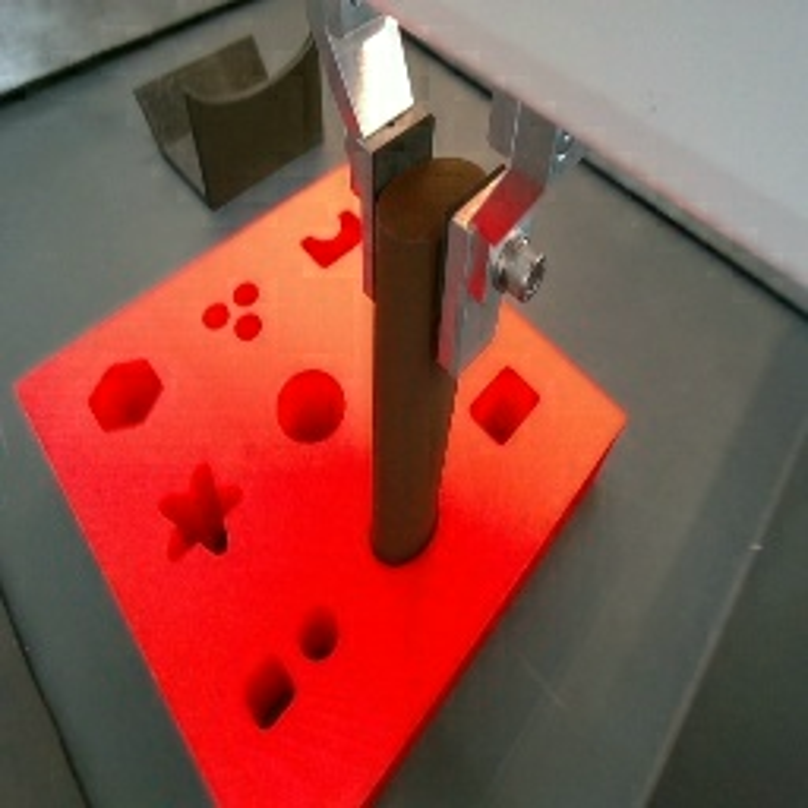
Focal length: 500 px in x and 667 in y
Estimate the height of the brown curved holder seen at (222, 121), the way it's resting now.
Its top is 7 centimeters up.

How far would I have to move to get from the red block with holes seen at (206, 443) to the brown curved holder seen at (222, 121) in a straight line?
Looks like 22 centimeters.

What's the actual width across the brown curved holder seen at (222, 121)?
14 centimeters, roughly.

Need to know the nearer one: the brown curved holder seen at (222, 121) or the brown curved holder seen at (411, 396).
The brown curved holder seen at (411, 396) is closest.

